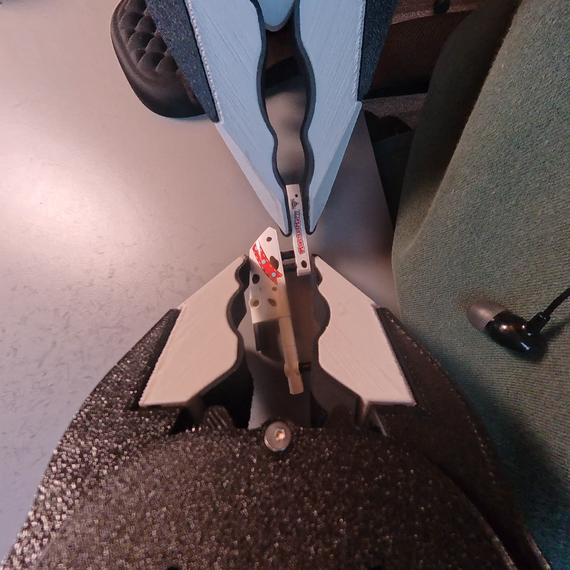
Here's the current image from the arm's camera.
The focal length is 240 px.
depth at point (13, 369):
14.6 centimetres
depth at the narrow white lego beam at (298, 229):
14.1 centimetres
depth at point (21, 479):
13.2 centimetres
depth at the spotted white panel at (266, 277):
13.9 centimetres
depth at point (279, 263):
13.9 centimetres
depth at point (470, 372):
10.1 centimetres
